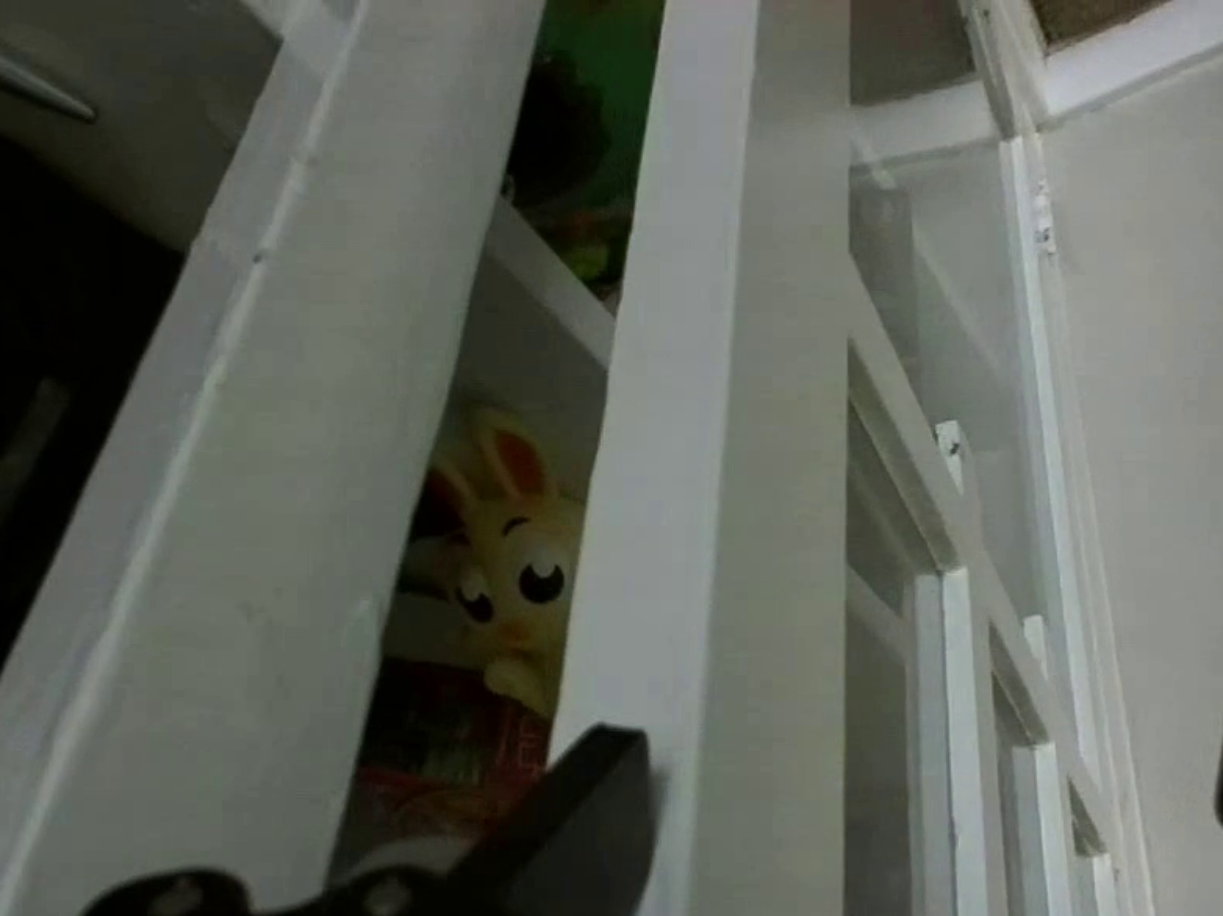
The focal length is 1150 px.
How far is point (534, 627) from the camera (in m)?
0.37
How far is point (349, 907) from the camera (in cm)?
10.5
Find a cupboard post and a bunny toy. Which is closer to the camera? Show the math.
Cupboard post: pixel (322, 468), depth ~ 18.9 cm
Bunny toy: pixel (520, 579), depth ~ 35.5 cm
Compare the depths: 18.9 < 35.5
Closer: cupboard post
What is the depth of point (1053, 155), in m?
0.90
